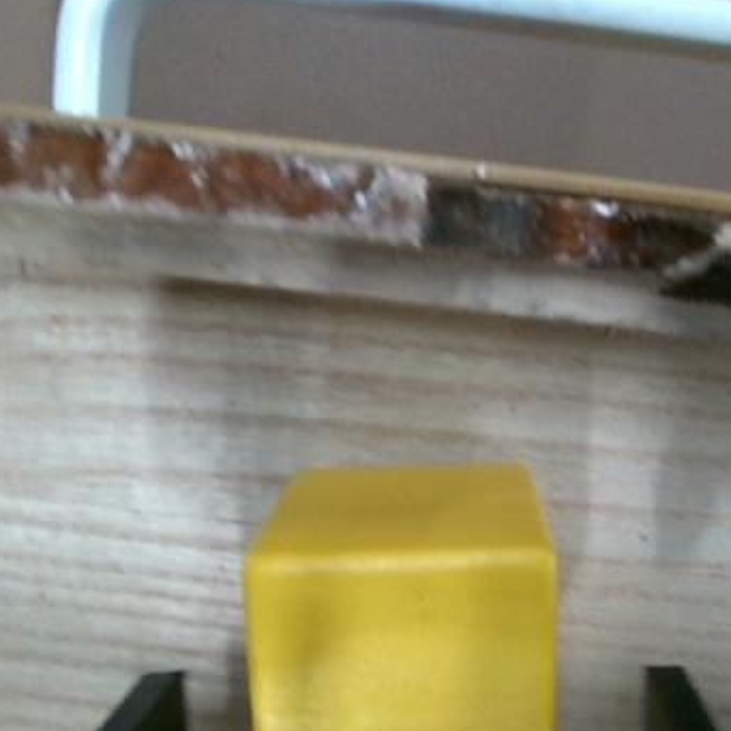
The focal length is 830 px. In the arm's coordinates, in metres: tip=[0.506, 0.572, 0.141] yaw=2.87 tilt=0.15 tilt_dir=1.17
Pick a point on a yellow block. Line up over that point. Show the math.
Yellow block: pixel (406, 644)
Going straight down, the gripper lands at: (418, 689)
Error right in the image ~ 0.001 m
Error up in the image ~ 0.027 m
Image right, in the arm's axes = (cos(yaw), sin(yaw)) = (cos(2.87), sin(2.87)) = (-0.963, 0.268)
Image up, in the arm's axes = (-sin(yaw), cos(yaw)) = (-0.268, -0.963)
Move = error right * image right + error up * image up = 0.001 * (-0.963, 0.268) + 0.027 * (-0.268, -0.963) = (-0.008, -0.026) m
New position = tip + move = (0.506, 0.572) + (-0.008, -0.026) = (0.498, 0.546) m
Distance to move = sqrt((-0.008)**2 + (-0.026)**2) = 0.027 m
Already lined up (within 0.02 m)? 0.027 >= 0.02, so no
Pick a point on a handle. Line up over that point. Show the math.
Handle: pixel (575, 3)
Going straight down, the gripper lands at: (418, 689)
Error right in the image ~ 0.028 m
Error up in the image ~ 0.124 m
Image right, in the arm's axes = (cos(yaw), sin(yaw)) = (cos(2.87), sin(2.87)) = (-0.963, 0.268)
Image up, in the arm's axes = (-sin(yaw), cos(yaw)) = (-0.268, -0.963)
Move = error right * image right + error up * image up = 0.028 * (-0.963, 0.268) + 0.124 * (-0.268, -0.963) = (-0.060, -0.112) m
New position = tip + move = (0.506, 0.572) + (-0.060, -0.112) = (0.446, 0.460) m
Distance to move = sqrt((-0.060)**2 + (-0.112)**2) = 0.127 m
Already lined up (within 0.02 m)? 0.127 >= 0.02, so no
